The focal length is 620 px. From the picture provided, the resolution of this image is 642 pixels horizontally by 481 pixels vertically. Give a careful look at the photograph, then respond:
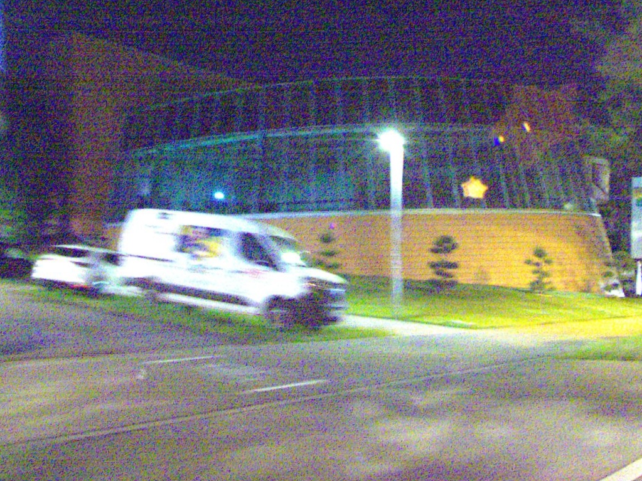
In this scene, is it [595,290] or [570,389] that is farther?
[595,290]

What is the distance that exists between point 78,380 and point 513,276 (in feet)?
98.4

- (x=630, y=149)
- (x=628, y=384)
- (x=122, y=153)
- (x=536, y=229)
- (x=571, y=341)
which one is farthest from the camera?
(x=122, y=153)

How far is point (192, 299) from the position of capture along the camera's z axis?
1434 centimetres

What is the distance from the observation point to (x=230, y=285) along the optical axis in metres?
14.0

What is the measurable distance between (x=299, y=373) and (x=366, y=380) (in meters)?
0.87

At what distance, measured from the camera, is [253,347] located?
1048cm

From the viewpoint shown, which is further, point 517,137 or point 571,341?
point 517,137

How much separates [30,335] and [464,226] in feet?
89.1

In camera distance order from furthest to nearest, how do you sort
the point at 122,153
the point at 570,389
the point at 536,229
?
1. the point at 122,153
2. the point at 536,229
3. the point at 570,389

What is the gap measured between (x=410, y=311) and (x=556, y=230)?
65.2 feet

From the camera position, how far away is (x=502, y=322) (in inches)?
722

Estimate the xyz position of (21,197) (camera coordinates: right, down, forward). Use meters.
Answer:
(-17.15, -2.48, 33.59)

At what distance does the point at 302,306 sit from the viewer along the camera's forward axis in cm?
1328

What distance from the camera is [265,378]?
774cm

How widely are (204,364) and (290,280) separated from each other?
5.16 m

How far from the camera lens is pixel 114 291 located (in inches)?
597

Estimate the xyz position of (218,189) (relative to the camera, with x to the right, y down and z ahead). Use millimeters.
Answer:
(-8865, -4231, 53002)

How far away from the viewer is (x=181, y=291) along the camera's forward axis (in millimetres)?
14416

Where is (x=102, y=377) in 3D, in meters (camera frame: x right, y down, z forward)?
(-2.59, 1.58, 7.05)

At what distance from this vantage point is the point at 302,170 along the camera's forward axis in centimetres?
5343

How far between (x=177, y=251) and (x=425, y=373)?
7607 millimetres
